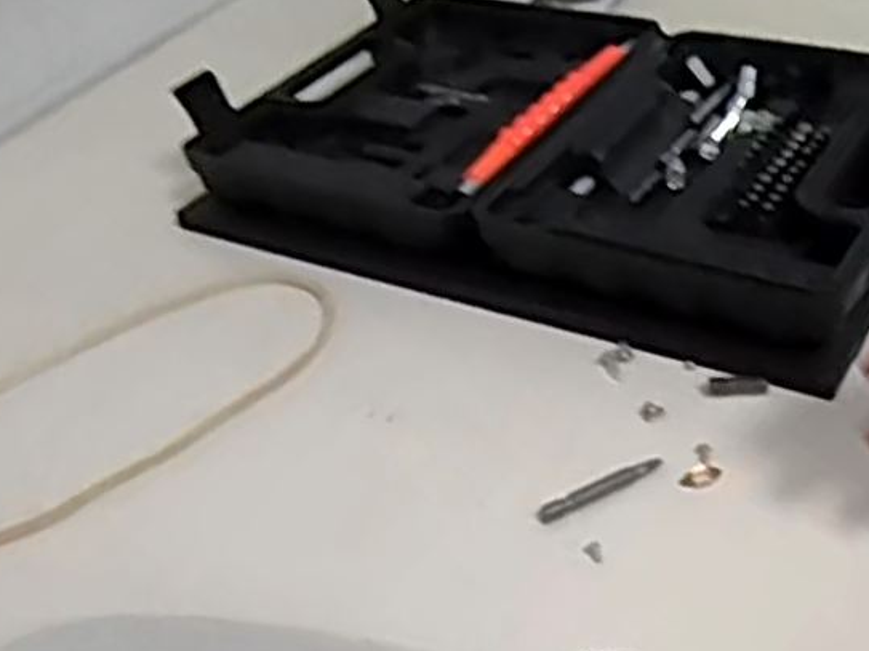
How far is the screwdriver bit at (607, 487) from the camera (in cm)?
40.5
